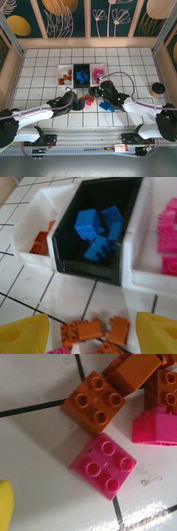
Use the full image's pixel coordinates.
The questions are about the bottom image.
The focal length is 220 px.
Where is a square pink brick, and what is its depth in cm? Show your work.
Position in the image: (102, 465)
Opposite edges: (90, 483), (119, 445)
Apparent size = √((119 − 90)² + (483 − 445)²) = 48 px
Physical size ≈ 3.1 cm
Distance from the camera = focal length × physical size ÷ apparent size = 220 × 3.1 ÷ 48 = 14.2 cm
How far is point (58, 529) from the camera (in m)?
0.143
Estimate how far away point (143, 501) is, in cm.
16.4
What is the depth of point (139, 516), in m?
0.161
